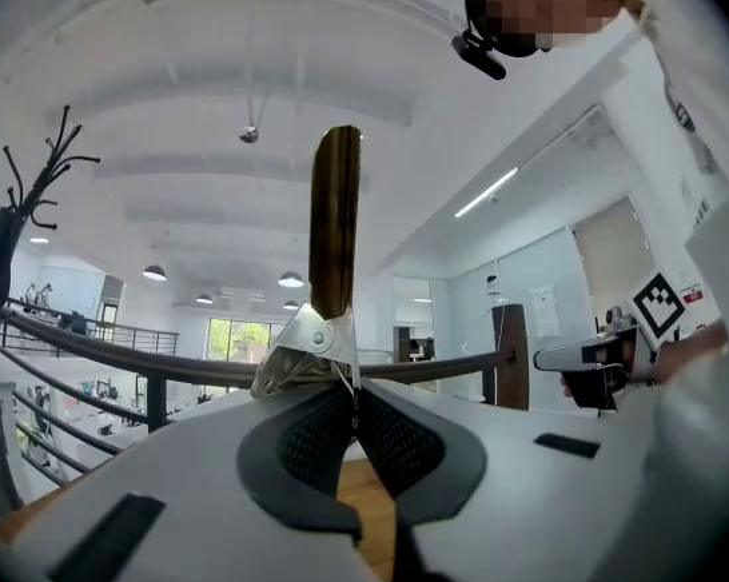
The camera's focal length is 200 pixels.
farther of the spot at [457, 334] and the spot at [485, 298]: The spot at [457, 334]
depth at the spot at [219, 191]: 3.00m
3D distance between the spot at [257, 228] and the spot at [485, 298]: 4.89m
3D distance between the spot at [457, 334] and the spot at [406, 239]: 2.71m
